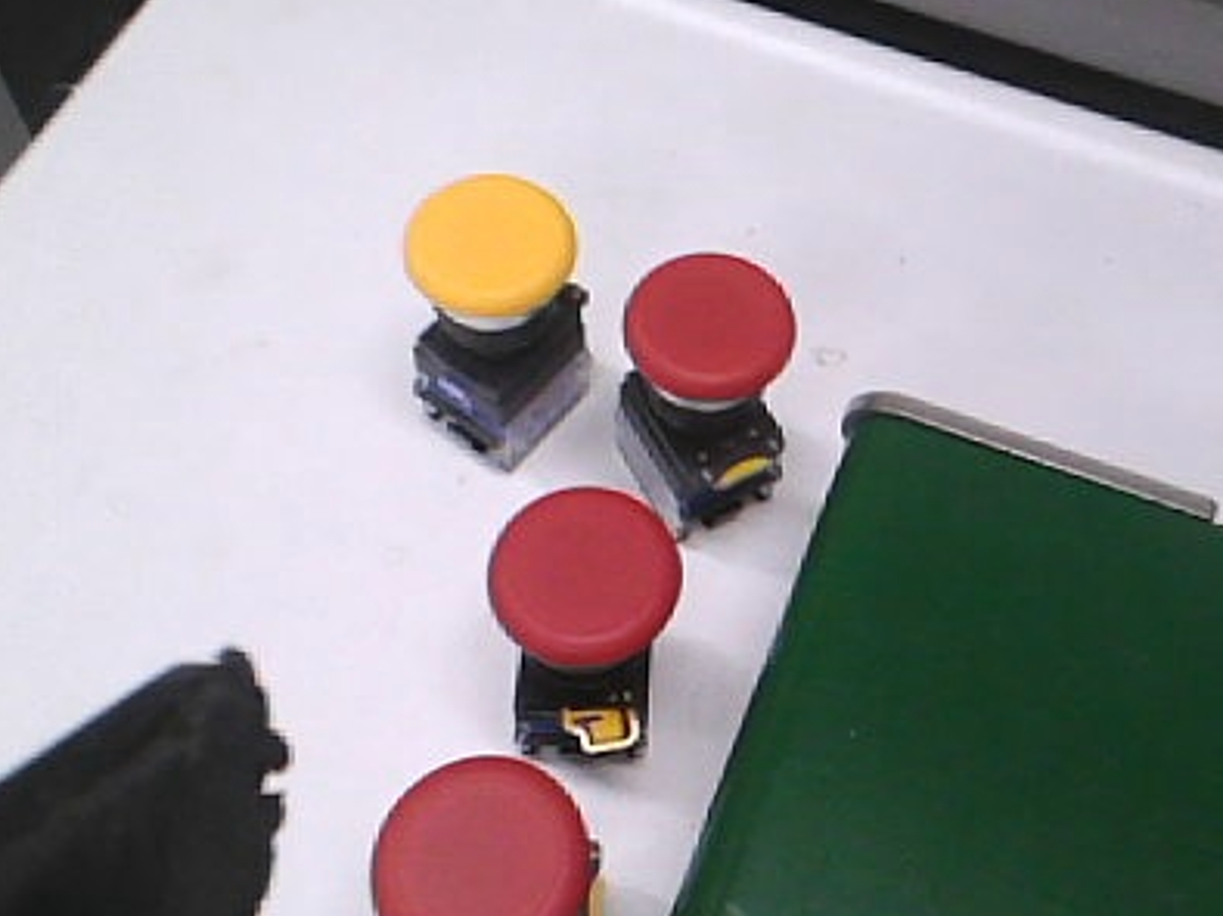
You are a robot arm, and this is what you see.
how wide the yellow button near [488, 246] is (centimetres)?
3.7
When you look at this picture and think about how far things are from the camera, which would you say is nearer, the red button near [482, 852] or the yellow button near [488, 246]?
red button
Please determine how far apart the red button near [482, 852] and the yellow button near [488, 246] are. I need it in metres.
0.131
